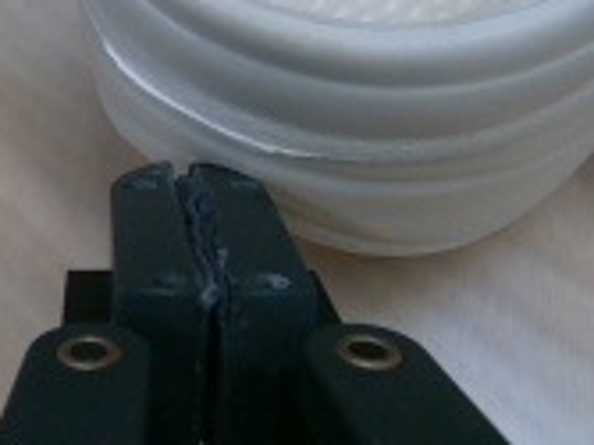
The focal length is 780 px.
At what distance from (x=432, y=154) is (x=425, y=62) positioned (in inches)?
1.31

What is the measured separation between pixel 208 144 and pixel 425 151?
33 mm

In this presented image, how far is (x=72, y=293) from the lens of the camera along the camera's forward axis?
0.288 ft

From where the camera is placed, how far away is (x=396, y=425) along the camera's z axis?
0.219 ft

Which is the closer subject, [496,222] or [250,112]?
[250,112]

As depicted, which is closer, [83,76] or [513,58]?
[513,58]

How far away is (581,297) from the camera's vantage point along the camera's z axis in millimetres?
144

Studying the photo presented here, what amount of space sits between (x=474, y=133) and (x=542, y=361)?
0.144 feet

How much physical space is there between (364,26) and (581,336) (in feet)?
0.253

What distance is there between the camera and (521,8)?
0.090 metres

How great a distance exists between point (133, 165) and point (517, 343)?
7.5cm

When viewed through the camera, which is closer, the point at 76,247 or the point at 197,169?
the point at 197,169

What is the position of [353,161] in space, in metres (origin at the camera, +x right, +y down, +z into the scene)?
(0.006, -0.007, 0.099)

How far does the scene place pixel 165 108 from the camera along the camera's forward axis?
0.107 meters

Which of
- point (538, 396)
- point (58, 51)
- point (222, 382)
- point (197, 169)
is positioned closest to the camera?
point (222, 382)

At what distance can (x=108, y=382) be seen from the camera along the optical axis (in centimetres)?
6.7

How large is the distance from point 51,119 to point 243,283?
90mm

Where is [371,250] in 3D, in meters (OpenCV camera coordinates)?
(0.012, 0.005, 0.137)

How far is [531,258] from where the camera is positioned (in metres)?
0.146

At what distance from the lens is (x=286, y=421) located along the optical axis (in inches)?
3.18

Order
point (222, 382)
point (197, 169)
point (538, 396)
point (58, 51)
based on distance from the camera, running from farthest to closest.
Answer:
point (58, 51)
point (538, 396)
point (197, 169)
point (222, 382)

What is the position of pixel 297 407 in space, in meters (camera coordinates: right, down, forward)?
(0.000, 0.018, 0.078)

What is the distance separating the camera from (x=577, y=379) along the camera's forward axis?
0.139m
